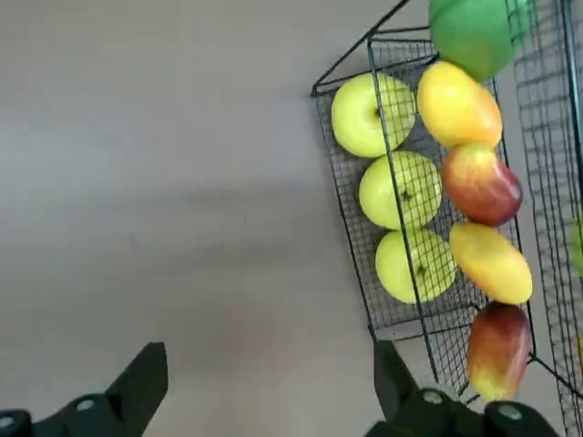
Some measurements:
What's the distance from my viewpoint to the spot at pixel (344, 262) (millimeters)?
575
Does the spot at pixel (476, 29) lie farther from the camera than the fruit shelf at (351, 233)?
nope
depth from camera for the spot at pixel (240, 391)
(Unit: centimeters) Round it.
62
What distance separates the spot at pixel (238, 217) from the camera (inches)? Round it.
22
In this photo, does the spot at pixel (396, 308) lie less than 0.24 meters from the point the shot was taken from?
nope
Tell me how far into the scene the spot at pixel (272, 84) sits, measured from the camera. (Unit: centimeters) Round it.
53
